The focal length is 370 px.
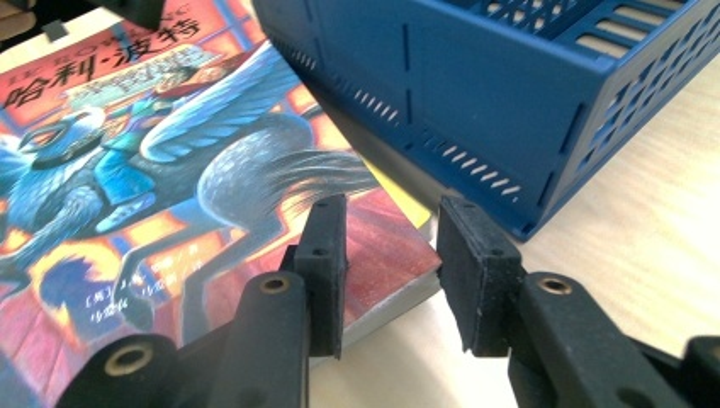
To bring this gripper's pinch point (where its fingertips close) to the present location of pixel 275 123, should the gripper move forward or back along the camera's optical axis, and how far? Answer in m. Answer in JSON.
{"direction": "forward", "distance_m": 0.035}

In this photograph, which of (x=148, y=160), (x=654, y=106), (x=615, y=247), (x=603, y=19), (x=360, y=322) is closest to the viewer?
(x=360, y=322)

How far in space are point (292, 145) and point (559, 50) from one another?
0.094 meters

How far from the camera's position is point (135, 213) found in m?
0.124

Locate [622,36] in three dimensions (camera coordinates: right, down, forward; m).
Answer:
(0.183, -0.116, 0.255)

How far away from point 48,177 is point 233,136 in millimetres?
80

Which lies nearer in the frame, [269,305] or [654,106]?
[269,305]

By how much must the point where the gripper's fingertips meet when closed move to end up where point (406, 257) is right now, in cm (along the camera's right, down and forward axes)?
(0.3, 0.7, -2.1)

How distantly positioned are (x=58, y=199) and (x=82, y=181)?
11mm

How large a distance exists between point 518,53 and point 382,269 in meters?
0.091

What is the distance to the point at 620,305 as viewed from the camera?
160 millimetres

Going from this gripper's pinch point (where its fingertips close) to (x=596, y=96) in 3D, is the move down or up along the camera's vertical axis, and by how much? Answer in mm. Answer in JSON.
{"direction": "up", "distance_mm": 40}

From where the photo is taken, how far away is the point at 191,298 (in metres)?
0.098

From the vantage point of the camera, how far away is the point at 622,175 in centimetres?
19.6

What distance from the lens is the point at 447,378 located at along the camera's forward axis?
154mm

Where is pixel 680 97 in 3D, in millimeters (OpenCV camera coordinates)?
(194, -64, 221)

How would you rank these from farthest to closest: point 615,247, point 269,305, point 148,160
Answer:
point 615,247 → point 148,160 → point 269,305

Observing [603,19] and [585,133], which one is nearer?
[585,133]

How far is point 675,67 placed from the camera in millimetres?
177

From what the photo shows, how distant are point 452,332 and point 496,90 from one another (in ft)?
0.341

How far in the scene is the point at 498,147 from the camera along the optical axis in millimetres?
164

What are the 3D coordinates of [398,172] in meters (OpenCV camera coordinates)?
(0.023, -0.018, 0.221)

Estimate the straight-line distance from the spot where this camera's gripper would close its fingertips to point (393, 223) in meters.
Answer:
0.015

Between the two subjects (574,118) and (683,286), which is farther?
(683,286)

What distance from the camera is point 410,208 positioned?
0.134 m

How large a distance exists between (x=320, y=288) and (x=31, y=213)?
130 mm

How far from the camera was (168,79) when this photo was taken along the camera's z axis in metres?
0.184
